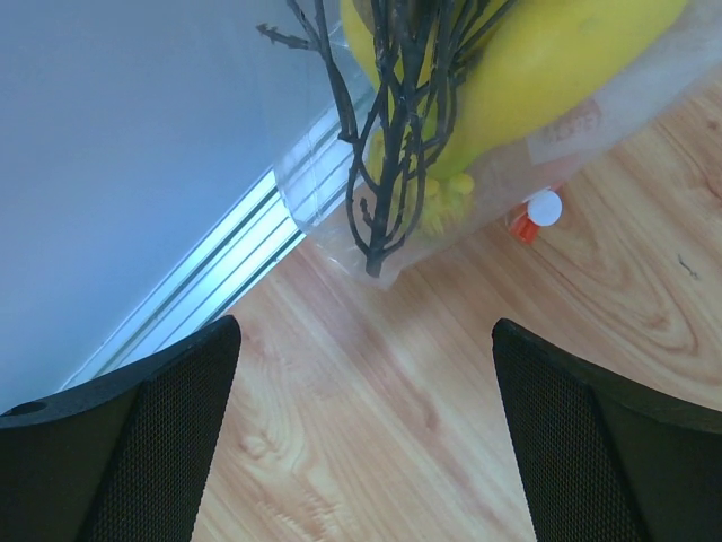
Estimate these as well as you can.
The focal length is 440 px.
### I need to know whether the zip-top bag at <322, 198> is less than 80 mm from the hand's fingertips.
1: Yes
2: No
2

